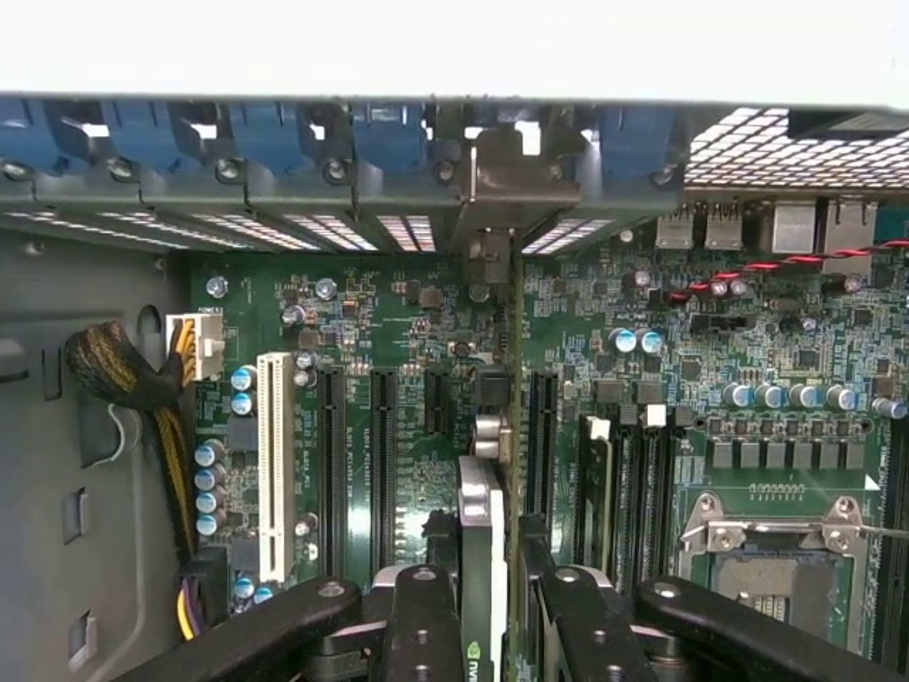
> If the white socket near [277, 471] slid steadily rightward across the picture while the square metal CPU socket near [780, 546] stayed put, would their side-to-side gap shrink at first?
yes
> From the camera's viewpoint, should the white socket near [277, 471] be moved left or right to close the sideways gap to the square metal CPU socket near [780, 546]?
right
